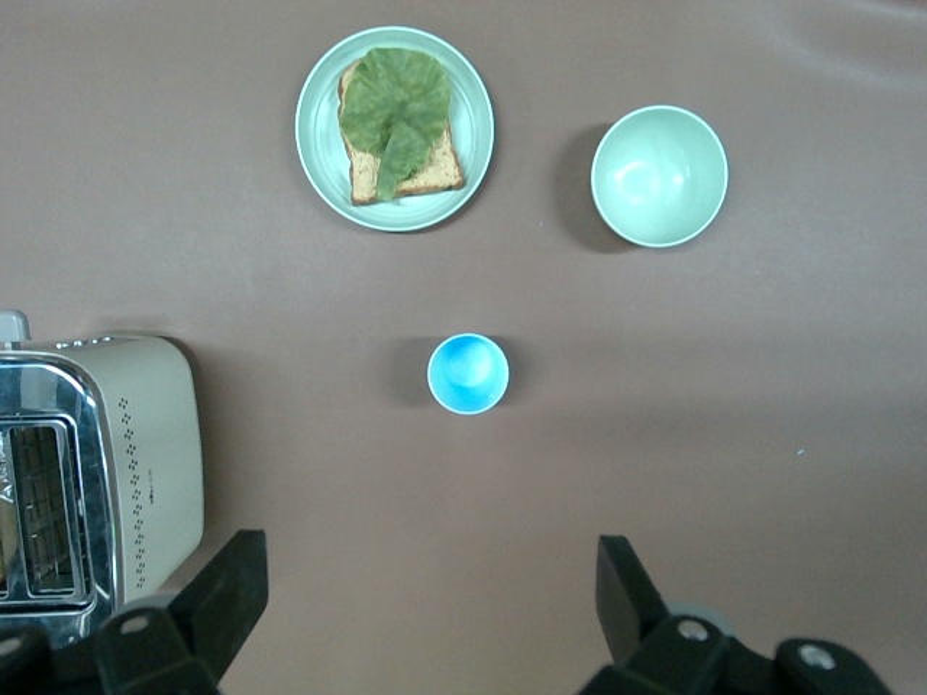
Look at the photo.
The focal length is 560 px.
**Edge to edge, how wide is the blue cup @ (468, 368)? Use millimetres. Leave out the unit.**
83

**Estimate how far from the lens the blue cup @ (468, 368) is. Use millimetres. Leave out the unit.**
610

